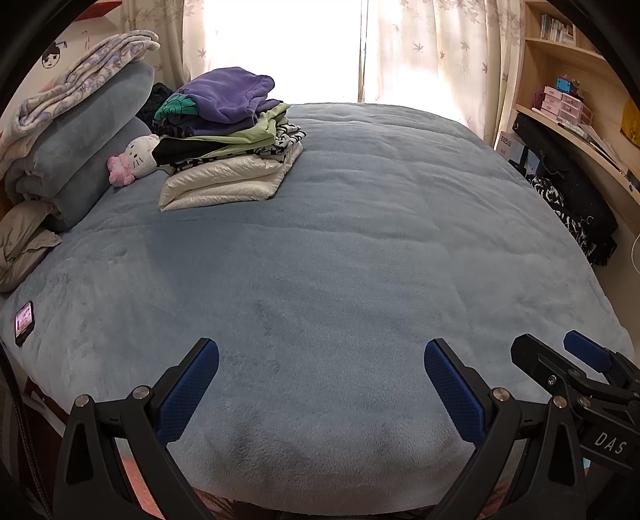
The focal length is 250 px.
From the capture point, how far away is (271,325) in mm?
262

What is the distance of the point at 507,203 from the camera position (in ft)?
1.580

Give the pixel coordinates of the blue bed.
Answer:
(360, 240)

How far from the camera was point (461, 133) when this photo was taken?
800 millimetres

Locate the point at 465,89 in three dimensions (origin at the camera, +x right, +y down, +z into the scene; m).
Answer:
(0.727, -0.907, 0.812)

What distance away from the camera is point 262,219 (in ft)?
1.223

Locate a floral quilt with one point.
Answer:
(73,81)

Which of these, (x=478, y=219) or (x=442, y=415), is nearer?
(x=442, y=415)

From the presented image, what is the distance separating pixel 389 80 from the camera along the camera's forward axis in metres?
0.918

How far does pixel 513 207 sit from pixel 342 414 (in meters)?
0.626

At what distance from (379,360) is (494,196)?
544 millimetres

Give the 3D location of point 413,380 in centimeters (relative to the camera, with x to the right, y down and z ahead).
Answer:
(9.5, 11.0, 22.1)

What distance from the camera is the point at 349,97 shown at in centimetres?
102.4

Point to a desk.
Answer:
(565, 125)

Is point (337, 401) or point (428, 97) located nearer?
point (337, 401)

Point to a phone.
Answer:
[24,322]

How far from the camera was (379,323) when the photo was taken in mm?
271

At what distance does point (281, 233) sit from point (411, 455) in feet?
1.065

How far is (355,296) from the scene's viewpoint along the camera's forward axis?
0.295 meters

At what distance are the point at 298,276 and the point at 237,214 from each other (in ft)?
0.520

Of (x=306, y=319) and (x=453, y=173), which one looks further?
(x=453, y=173)
